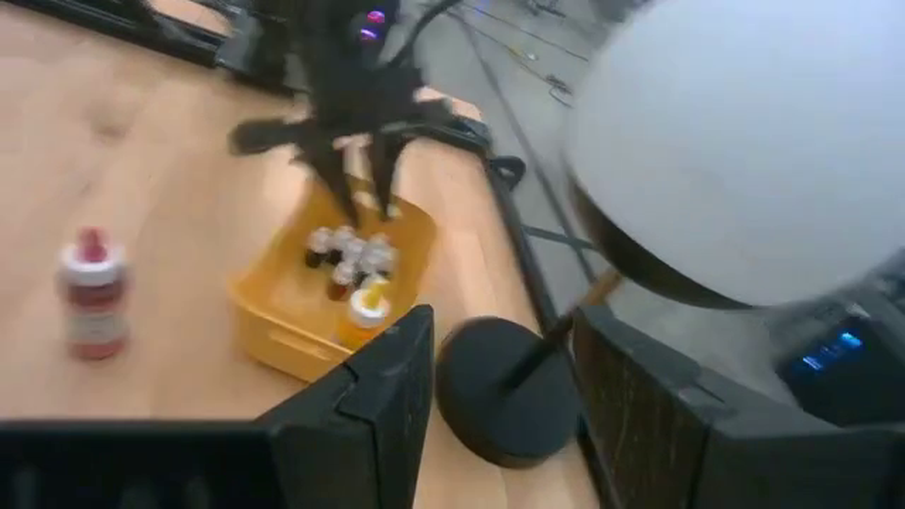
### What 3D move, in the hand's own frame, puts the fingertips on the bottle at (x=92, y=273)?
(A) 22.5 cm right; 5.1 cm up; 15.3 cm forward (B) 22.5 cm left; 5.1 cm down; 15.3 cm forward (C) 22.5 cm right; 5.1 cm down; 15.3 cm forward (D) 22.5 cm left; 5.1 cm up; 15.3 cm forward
B

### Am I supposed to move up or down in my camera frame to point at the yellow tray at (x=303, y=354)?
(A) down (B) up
A

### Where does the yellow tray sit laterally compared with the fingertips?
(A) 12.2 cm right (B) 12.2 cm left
B

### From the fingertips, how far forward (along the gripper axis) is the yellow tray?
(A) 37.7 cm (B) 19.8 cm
B

